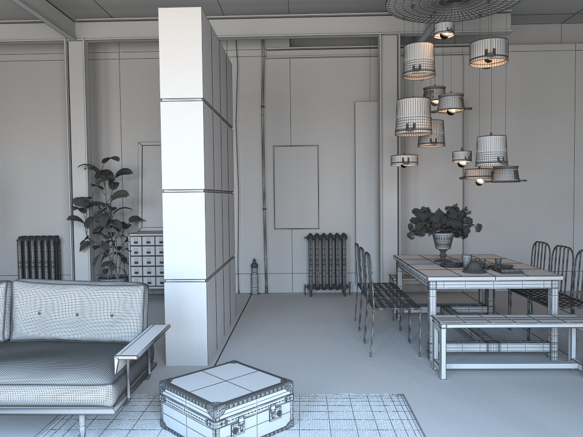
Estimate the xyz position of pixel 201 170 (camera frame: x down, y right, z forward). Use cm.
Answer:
(-43, -82, 471)

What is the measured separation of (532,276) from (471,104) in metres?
4.18

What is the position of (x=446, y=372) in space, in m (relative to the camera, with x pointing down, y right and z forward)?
(1.34, 1.35, 4.54)

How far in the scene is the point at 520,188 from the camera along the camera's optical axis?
8252 millimetres

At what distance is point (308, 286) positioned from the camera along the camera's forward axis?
814cm

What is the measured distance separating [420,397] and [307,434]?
42.5 inches

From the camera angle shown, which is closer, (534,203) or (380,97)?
(380,97)

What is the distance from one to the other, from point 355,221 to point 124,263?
378cm

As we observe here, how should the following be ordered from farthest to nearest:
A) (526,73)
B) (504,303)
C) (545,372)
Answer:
(526,73), (504,303), (545,372)

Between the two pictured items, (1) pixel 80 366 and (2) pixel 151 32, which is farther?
(2) pixel 151 32

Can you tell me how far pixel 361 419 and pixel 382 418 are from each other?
150mm

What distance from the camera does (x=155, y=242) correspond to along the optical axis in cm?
772

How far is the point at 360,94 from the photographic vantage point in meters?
8.24

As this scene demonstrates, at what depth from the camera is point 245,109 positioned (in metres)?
8.28

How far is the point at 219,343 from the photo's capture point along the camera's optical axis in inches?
214

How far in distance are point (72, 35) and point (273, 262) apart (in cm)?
448

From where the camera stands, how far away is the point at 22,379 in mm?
3140

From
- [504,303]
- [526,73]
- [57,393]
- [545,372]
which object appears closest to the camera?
[57,393]

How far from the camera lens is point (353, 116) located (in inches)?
325

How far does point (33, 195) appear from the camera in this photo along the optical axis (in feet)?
27.6

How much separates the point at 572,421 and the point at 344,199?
5160 millimetres

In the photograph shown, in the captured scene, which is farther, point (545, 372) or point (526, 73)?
point (526, 73)

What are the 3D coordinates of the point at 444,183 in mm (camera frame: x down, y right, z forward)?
(-537, 2372, 8096)
